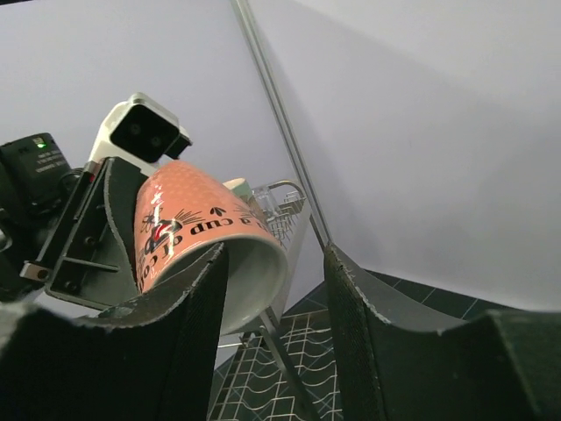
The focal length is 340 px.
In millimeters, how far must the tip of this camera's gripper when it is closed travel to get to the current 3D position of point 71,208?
169

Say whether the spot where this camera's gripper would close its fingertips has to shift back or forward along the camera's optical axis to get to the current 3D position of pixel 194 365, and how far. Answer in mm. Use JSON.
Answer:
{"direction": "back", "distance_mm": 57}

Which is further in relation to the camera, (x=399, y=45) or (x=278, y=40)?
(x=278, y=40)

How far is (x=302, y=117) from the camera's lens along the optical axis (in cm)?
97.8

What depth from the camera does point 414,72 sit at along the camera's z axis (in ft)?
2.194

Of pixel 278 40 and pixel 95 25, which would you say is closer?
pixel 95 25

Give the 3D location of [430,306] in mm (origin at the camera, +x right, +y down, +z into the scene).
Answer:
(357, 231, 818)

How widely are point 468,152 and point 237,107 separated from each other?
58.4 cm

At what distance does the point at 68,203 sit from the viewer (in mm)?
236

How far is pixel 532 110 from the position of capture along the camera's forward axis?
550mm

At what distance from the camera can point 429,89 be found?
2.177ft

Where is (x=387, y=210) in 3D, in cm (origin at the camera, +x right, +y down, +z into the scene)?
(27.6, 0.0, 89.2)

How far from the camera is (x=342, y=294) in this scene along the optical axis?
0.352 feet

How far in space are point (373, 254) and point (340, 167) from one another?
280 mm

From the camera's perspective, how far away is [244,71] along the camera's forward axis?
94.5 cm

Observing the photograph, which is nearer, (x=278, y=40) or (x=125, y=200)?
(x=125, y=200)

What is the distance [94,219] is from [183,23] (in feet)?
2.540

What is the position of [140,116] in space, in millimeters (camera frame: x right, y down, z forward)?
(-108, -71, 260)

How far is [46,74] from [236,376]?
2.476 feet

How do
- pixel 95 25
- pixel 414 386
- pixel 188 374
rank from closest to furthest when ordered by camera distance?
1. pixel 414 386
2. pixel 188 374
3. pixel 95 25

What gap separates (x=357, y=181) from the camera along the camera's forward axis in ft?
3.047

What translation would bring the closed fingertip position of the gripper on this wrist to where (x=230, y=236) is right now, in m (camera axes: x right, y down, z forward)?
(-0.018, -0.007, -0.009)

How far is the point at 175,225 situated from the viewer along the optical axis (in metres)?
0.147

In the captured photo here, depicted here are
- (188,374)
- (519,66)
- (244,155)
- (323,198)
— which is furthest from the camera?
(323,198)

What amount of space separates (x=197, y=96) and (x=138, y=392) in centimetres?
89.3

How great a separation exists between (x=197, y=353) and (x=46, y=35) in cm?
83.3

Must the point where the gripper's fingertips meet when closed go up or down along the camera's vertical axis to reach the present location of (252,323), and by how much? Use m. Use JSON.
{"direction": "down", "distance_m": 0.111}
